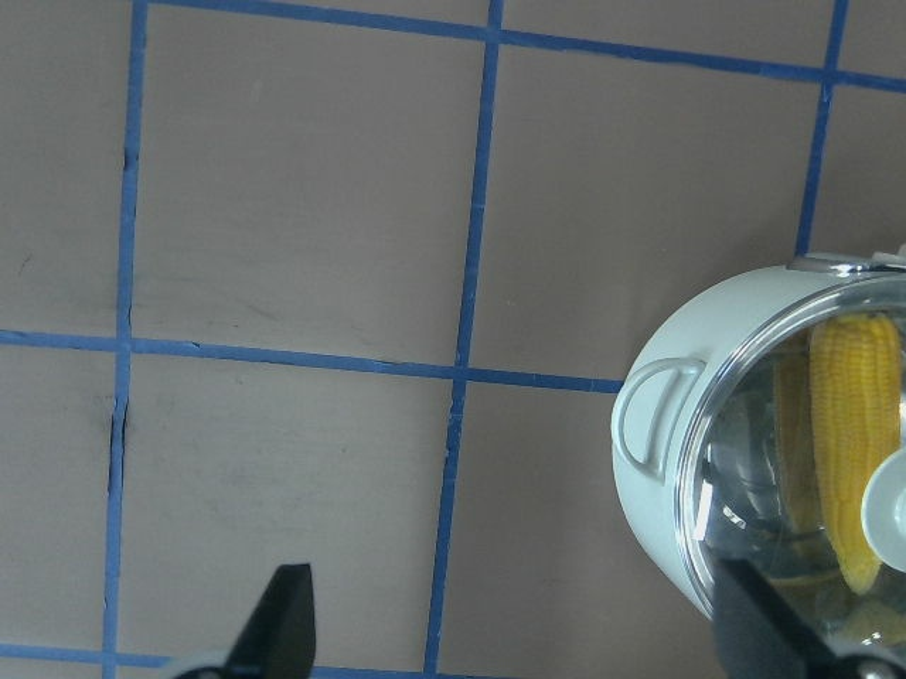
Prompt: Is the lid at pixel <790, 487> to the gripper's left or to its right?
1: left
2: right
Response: 2

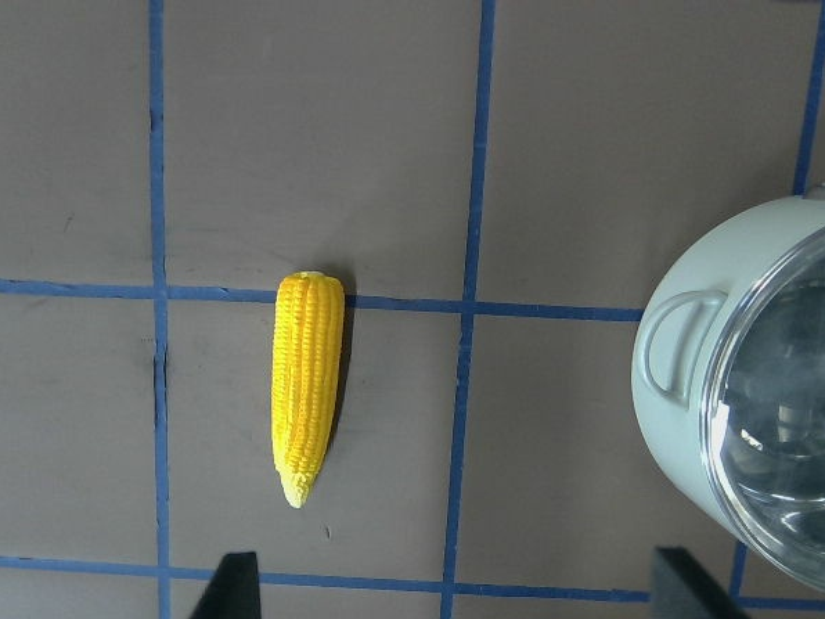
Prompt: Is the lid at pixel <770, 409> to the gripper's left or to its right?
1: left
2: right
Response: 2

